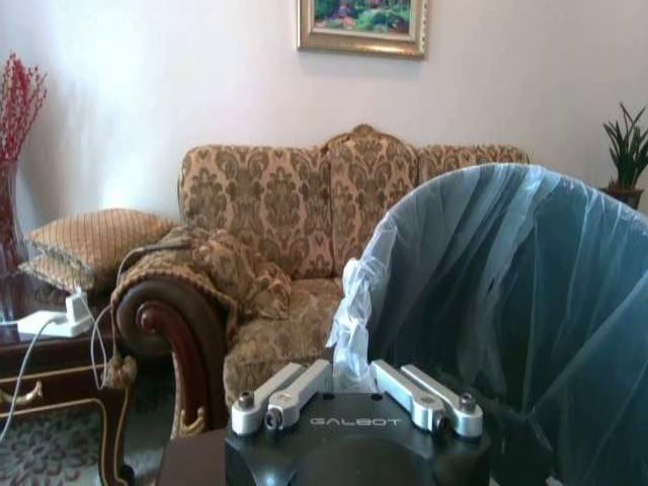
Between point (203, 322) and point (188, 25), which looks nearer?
point (203, 322)

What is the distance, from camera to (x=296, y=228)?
66.57 inches

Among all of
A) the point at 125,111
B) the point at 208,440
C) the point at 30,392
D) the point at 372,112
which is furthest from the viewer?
the point at 372,112

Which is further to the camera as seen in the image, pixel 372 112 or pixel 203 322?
pixel 372 112

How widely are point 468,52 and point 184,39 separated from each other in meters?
1.742

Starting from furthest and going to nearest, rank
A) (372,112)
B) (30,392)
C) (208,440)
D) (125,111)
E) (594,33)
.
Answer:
(594,33)
(372,112)
(125,111)
(30,392)
(208,440)

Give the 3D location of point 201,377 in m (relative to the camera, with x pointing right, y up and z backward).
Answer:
(-0.429, -0.329, -1.106)

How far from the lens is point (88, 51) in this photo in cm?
165.2

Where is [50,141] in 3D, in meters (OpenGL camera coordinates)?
(-1.433, 0.409, -1.672)

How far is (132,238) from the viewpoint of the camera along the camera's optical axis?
142.1cm

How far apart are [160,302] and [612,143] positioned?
3.011 meters

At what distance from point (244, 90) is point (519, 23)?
1868mm

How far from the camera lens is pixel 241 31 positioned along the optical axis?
1.808 m

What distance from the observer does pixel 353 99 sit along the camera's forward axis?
2.017m

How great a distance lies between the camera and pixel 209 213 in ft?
5.222

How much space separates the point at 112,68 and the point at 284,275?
4.036 ft

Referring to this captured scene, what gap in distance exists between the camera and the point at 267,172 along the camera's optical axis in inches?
65.45

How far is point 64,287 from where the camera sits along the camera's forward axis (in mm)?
1331

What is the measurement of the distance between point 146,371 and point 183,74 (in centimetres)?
125.2

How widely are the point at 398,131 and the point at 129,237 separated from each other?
1579 millimetres

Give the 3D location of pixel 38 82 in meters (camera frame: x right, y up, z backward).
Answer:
(-1.437, 0.613, -1.616)

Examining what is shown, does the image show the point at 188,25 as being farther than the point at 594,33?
No

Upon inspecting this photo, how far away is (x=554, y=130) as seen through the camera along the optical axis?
2.395m
